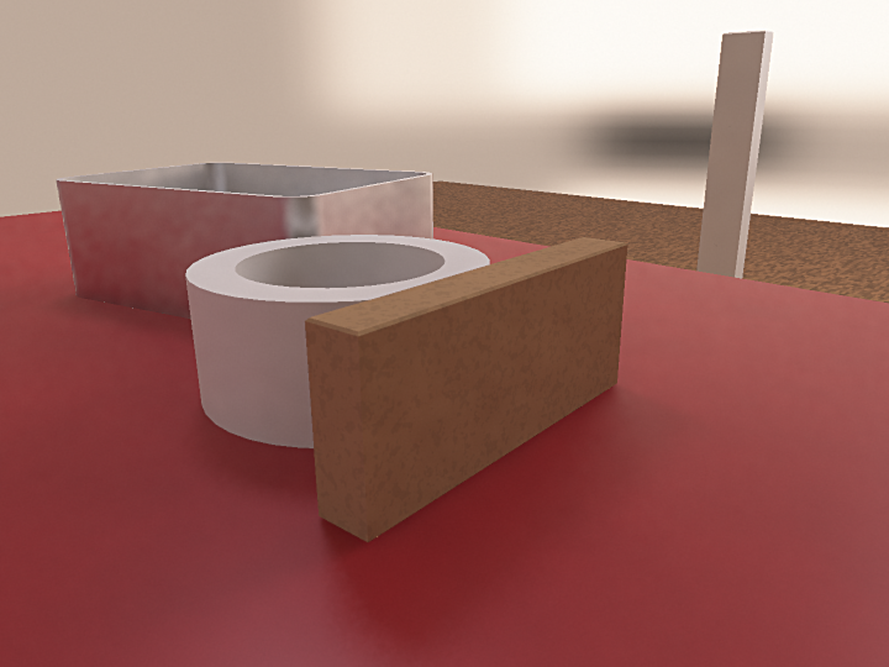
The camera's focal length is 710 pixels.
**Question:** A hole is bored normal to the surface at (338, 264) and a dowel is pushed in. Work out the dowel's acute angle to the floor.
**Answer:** 0°

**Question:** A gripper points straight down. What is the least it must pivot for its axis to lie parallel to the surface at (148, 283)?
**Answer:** 0°

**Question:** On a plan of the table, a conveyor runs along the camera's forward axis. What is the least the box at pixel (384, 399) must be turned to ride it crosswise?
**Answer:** 50°

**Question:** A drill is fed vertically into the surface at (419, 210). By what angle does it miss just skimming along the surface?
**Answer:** 0°

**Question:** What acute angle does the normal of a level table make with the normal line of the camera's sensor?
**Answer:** 72°

